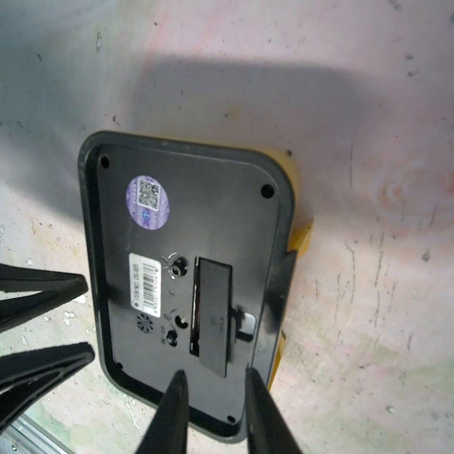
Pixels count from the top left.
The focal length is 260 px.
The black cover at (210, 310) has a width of 16 millimetres.
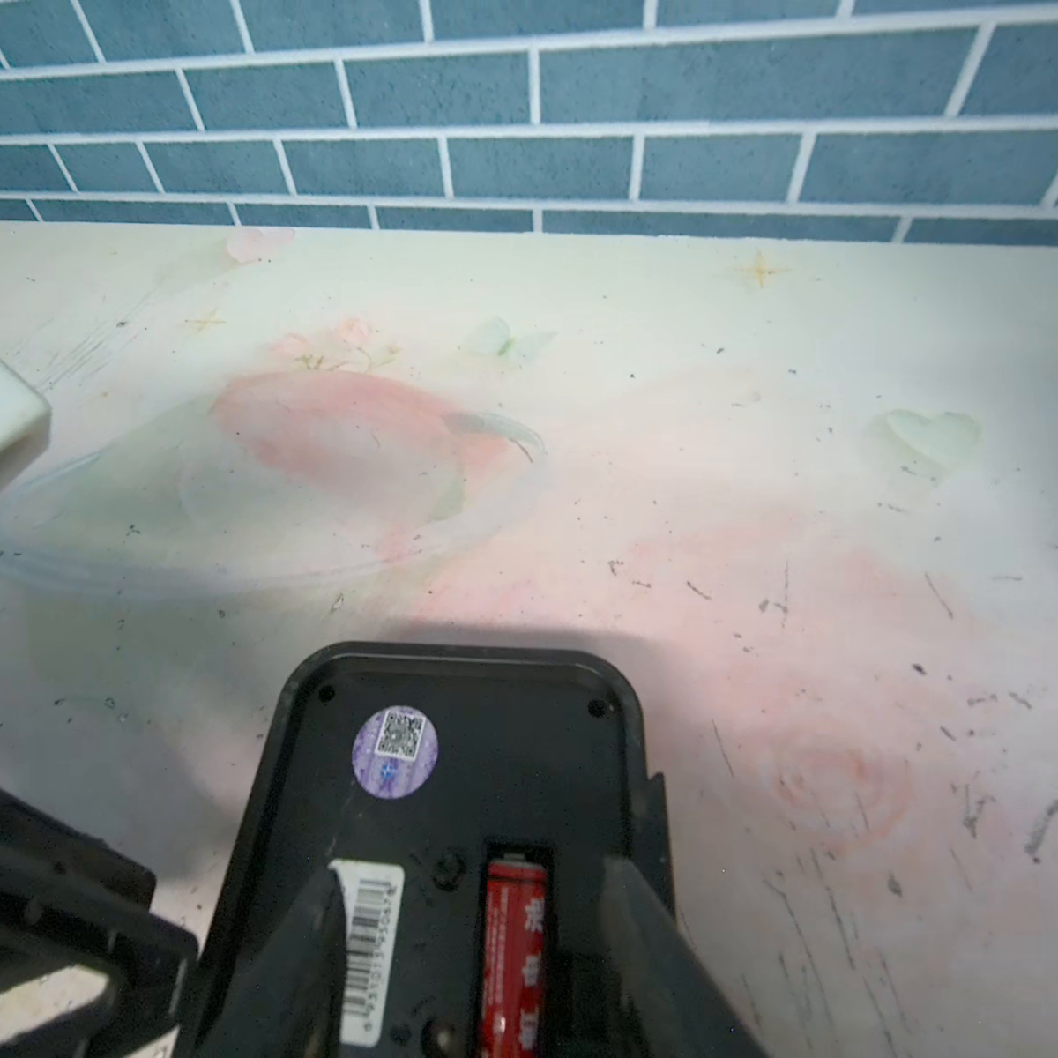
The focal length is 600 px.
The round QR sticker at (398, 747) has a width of 23 millimetres.
